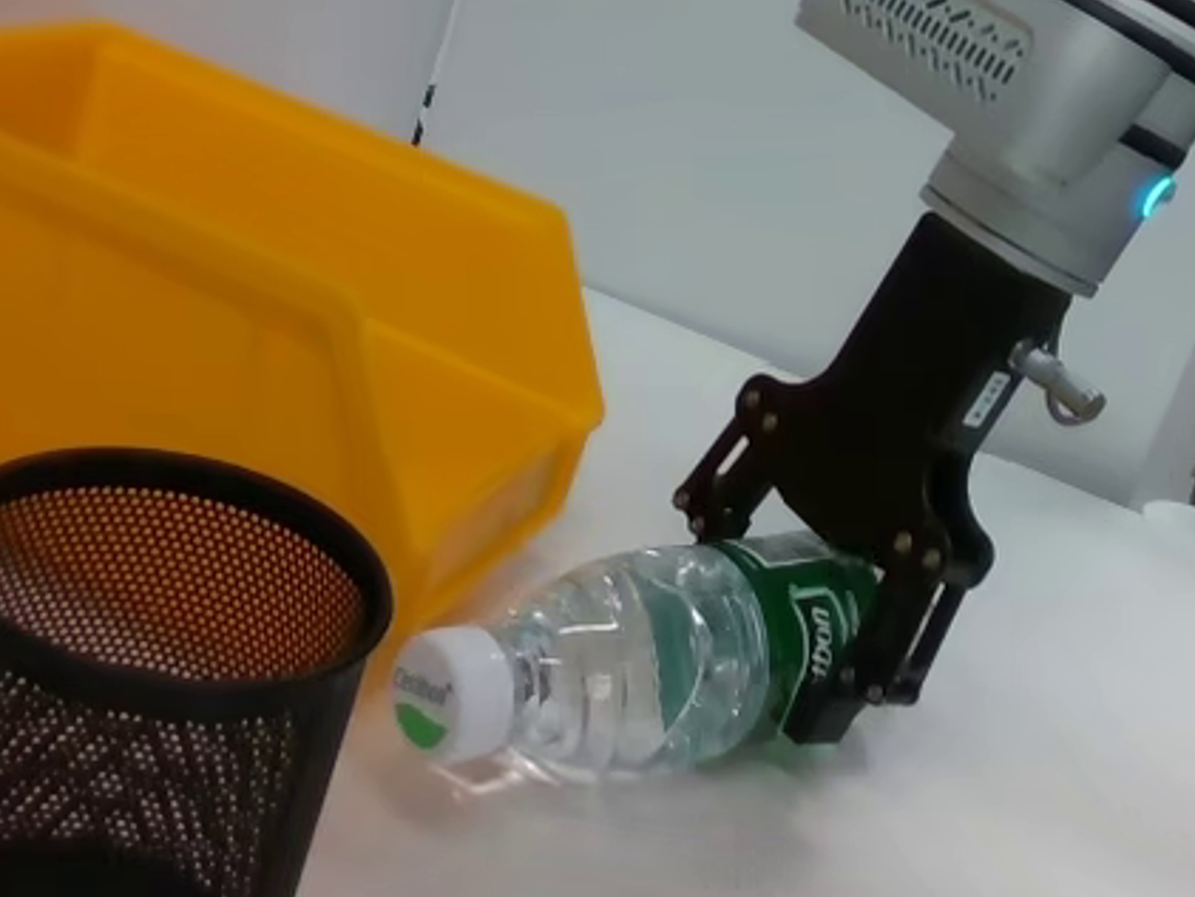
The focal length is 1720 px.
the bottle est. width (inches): 2.2
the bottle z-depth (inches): 17.5
